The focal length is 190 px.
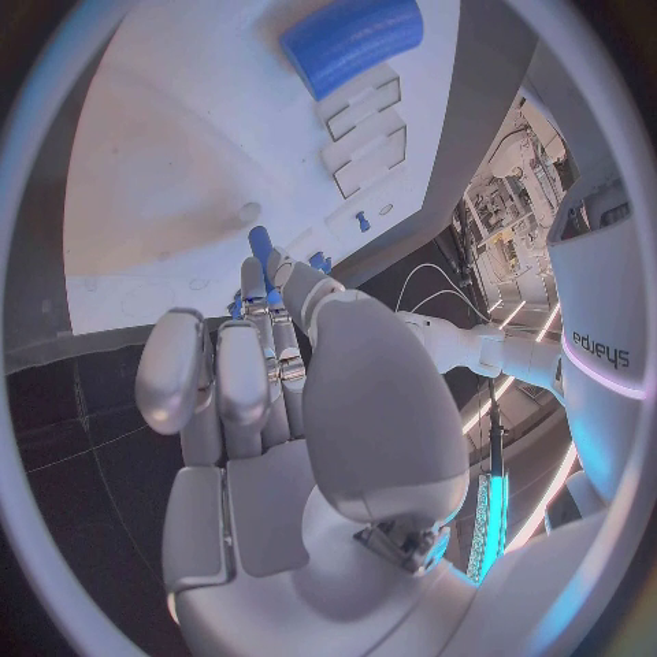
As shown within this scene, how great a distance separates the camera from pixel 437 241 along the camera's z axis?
2.157 feet

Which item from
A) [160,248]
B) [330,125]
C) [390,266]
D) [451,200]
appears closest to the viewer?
[330,125]

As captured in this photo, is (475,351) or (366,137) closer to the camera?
(366,137)

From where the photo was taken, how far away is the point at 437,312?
68.6 cm

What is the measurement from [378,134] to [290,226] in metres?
0.117

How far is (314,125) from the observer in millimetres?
96

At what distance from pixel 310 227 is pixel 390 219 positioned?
16.7 centimetres

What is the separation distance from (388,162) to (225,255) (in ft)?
0.569

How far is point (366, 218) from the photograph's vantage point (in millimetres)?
241

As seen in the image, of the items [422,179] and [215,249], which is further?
[422,179]

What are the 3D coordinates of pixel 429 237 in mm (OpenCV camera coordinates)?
(382, -258, 565)

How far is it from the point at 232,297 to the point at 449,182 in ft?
1.356

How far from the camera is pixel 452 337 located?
1.260 ft

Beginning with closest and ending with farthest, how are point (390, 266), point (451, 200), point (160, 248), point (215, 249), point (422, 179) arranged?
point (160, 248) → point (215, 249) → point (422, 179) → point (451, 200) → point (390, 266)

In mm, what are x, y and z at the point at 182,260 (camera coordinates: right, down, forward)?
(-131, -51, 143)

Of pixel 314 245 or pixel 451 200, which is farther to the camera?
pixel 451 200

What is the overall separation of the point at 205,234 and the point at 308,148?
0.102 metres

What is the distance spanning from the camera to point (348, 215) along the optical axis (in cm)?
21.8

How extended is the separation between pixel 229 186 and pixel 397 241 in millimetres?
434

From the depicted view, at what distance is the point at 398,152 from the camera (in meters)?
0.123

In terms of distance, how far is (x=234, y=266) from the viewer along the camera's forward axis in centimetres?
20.2

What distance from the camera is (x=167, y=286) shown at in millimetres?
159

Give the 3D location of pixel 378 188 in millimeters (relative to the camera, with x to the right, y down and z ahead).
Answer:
(67, -131, 189)
